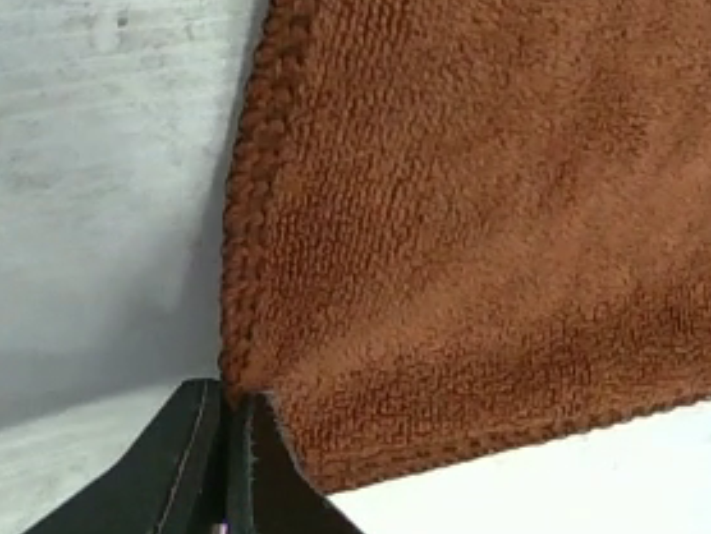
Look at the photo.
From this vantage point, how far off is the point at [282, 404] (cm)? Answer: Depth: 16.4 centimetres.
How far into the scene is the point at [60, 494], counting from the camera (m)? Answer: 0.159 metres or so.
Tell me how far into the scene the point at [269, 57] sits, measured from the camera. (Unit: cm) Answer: 13.1 centimetres from the camera.
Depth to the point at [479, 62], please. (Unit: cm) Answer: Roughly 14.8 centimetres.
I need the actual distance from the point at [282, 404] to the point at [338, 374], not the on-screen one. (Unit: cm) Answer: I'd say 1.1 centimetres.
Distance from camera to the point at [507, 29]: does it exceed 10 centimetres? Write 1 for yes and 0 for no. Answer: 1
